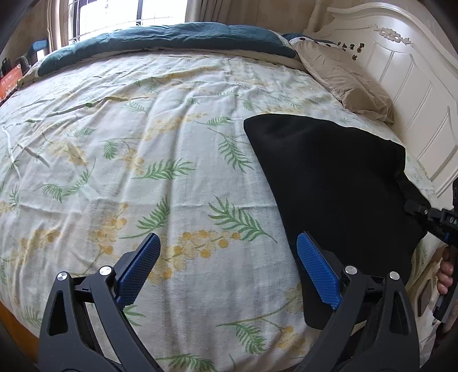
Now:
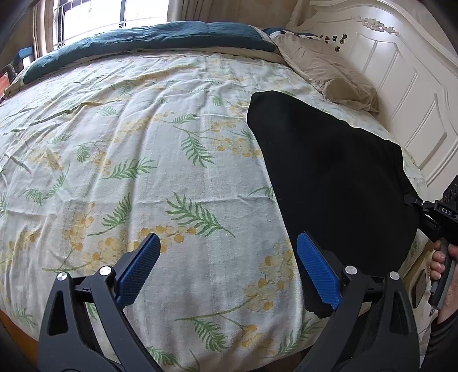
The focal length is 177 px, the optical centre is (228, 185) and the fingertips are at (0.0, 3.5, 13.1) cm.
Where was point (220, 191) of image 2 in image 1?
[261, 197]
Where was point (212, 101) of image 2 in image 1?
[242, 105]
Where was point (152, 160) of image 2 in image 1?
[189, 161]
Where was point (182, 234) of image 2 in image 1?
[226, 239]
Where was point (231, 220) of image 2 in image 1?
[272, 226]
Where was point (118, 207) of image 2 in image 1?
[156, 209]
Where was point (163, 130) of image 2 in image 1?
[198, 131]
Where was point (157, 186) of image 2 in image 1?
[198, 189]
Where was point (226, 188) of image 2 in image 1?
[266, 194]
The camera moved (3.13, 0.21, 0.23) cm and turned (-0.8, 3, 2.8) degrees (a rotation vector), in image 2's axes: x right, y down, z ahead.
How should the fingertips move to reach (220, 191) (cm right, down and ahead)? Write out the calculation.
Match in image 1: (261, 197)
Lens distortion: small
Without the rotation = (261, 197) rotated by (0.8, -3, -2.8) degrees = (252, 193)
Parallax in x = 252 - 220 = 32 px
Pixels from centre = 252 - 228 = 24 px
Depth = (focal length × move right - pixels from centre × move ahead) / parallax = (177 × 3.13 - 24 × 0.23) / 32 = (554.01 - 5.52) / 32 = 548.49 / 32 = 17.1 cm
Right of the camera = (x - centre x) × depth / focal length = (220 - 228) × 17.1 / 177 = -0.8 cm
Down from the camera = (y - centre y) × depth / focal length = (191 - 185) × 17.1 / 177 = 0.6 cm
Offset = (right, down, depth) - fingertips = (-0.8, 0.6, 17.1) - (0.0, 3.5, 13.1) = (-0.8, -2.9, 4.0) cm
Between the fingers? no
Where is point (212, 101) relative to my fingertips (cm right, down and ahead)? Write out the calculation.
Match in image 1: (242, 105)
Lens distortion: too large to triangulate
Depth ≈ 28.1 cm
Right of the camera ≈ -2.8 cm
Down from the camera ≈ -14.6 cm
Offset = (right, down, depth) - fingertips = (-2.8, -14.6, 28.1) - (0.0, 3.5, 13.1) = (-2.8, -18.1, 15.0) cm
Between the fingers? no
